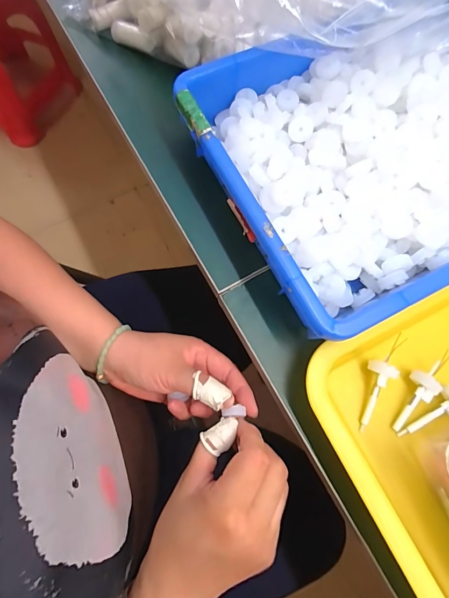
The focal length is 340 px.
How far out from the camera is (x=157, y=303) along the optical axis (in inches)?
20.30

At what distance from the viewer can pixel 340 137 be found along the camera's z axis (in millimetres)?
283

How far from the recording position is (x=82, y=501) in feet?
0.826

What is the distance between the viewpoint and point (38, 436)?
0.233 m

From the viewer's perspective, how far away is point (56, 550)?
223mm

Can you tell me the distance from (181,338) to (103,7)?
1.190 ft

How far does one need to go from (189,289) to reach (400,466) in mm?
336

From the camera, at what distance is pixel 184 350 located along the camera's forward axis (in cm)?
32.6

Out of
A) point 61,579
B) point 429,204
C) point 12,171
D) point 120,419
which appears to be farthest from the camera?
point 12,171

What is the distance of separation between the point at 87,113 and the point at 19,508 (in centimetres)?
123.5

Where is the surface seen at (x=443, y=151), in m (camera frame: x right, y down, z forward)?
(0.172, -0.120, 0.274)

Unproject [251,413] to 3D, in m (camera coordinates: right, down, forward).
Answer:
(0.021, 0.094, 0.309)

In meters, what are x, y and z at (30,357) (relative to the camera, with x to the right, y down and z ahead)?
(-0.145, 0.041, 0.248)

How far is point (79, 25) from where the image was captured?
1.098 ft

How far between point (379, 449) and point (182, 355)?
0.559ft

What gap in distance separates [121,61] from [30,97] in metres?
0.966

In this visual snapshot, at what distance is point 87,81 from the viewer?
106.6 centimetres

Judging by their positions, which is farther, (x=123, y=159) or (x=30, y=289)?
(x=123, y=159)

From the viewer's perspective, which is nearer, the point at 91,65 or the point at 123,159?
the point at 91,65

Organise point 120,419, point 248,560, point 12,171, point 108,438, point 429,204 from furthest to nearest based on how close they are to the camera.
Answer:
point 12,171 → point 120,419 → point 108,438 → point 429,204 → point 248,560

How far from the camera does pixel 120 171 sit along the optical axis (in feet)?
3.579

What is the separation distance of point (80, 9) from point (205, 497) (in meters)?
0.492

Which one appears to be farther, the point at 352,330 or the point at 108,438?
the point at 108,438
